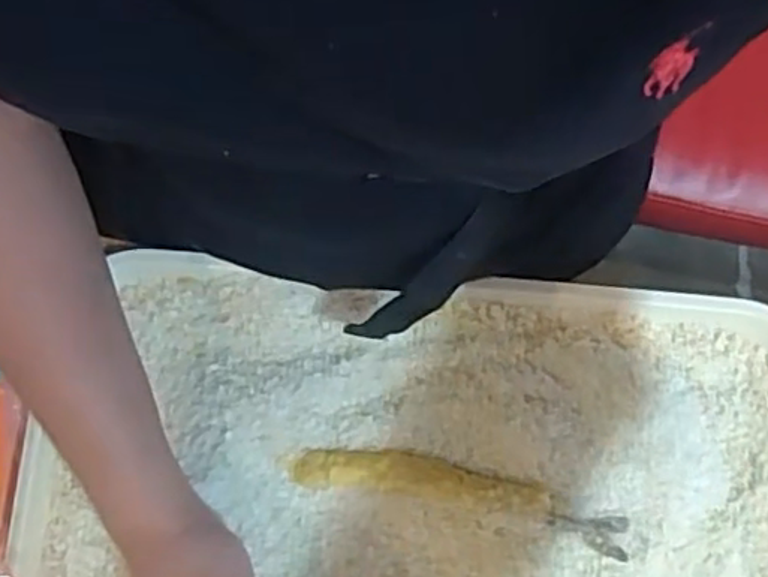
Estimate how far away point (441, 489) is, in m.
0.436
